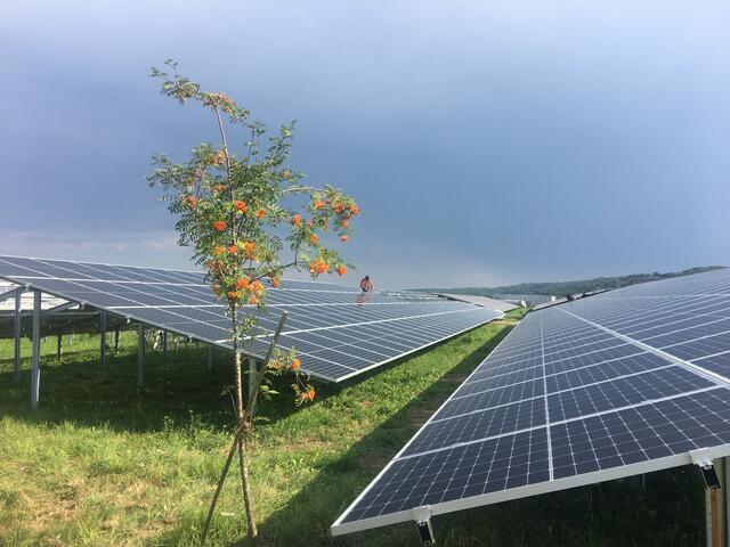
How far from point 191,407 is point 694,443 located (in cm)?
1141

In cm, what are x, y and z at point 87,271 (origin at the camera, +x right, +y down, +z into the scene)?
(-931, -6, 1672)

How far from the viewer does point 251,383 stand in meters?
9.38

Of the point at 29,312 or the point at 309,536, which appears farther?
the point at 29,312

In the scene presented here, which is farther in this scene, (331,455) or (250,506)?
(331,455)

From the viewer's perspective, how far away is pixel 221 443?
9.44 metres

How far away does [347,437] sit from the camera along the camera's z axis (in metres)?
10.6

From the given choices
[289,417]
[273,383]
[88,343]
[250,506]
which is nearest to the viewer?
[250,506]

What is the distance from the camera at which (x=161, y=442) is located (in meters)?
9.47

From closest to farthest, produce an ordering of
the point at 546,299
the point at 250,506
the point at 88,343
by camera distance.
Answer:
the point at 250,506
the point at 88,343
the point at 546,299

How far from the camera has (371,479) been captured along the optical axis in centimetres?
806

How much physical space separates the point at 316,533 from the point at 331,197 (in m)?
4.06

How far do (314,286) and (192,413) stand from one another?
21102 mm

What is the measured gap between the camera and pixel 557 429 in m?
4.78

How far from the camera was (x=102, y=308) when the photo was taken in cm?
1097

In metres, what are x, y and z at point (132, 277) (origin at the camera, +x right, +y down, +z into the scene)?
(-8.54, 0.15, 18.34)

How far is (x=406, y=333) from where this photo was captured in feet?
63.1

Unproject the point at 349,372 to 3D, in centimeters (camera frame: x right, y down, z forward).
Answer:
(-35, 223, 1127)

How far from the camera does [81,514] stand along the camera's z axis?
21.2 ft

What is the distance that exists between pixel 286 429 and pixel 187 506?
4174 millimetres

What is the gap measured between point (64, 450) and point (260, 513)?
4.51 metres

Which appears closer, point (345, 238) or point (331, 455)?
point (345, 238)

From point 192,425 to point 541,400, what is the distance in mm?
7477
